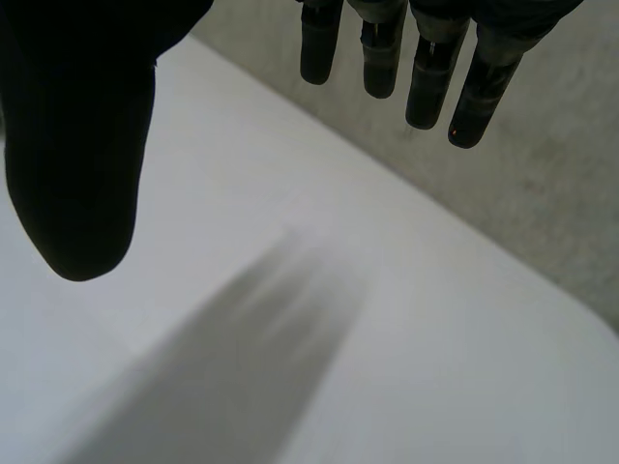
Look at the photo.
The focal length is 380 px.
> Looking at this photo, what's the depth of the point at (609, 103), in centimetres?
50.7 centimetres
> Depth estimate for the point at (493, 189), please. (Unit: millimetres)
608 millimetres
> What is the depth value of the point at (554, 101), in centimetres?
53.3 centimetres
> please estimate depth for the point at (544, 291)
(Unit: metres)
0.578 metres
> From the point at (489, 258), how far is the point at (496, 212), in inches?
3.5 inches
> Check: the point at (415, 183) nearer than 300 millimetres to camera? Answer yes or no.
no
